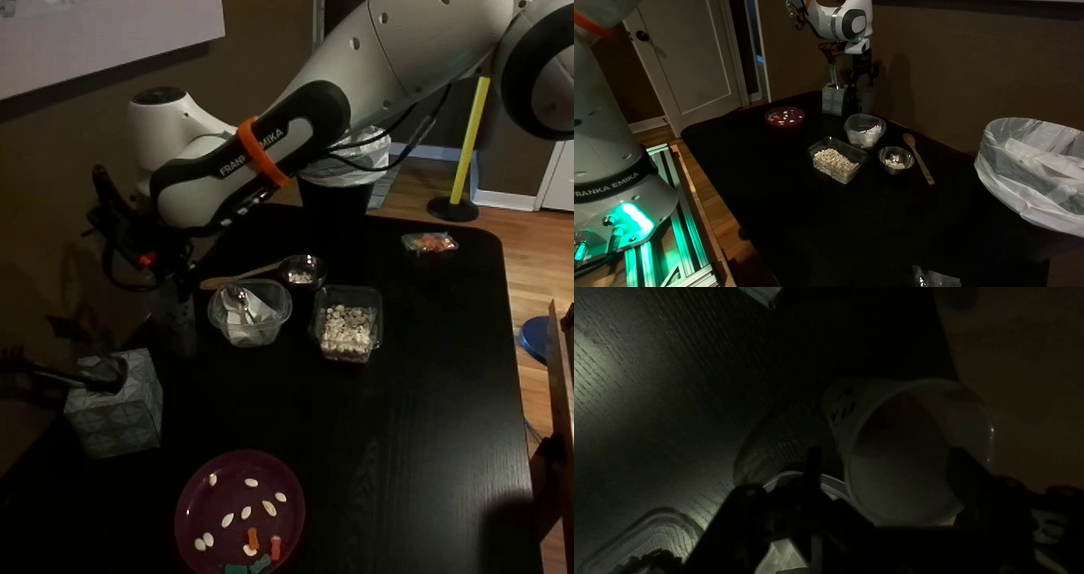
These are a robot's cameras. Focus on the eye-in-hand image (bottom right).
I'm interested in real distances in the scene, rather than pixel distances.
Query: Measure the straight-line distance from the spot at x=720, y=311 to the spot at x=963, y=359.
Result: Roughly 25.7 cm.
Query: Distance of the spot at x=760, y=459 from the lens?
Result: Roughly 33.7 cm.
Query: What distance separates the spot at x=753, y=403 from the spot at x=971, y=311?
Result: Roughly 23.7 cm.
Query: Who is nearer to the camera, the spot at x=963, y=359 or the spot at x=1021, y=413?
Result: The spot at x=1021, y=413.
